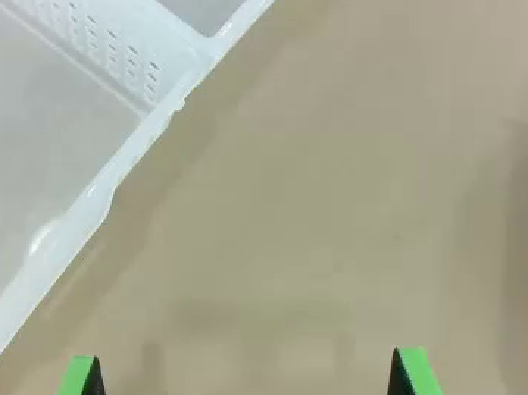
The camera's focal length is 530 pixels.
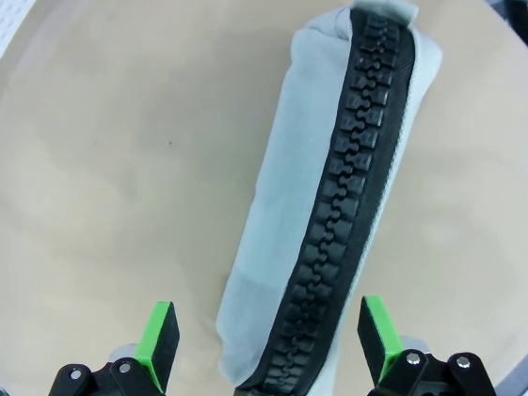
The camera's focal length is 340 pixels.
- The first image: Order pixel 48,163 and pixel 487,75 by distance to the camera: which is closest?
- Pixel 48,163 is nearer.
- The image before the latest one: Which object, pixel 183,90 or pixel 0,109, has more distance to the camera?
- pixel 0,109
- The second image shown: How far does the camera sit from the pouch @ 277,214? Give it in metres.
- The pouch @ 277,214 sits about 0.197m away.
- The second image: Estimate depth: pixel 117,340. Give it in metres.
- About 0.242m from the camera.
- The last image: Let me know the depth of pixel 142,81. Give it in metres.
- About 0.208m.
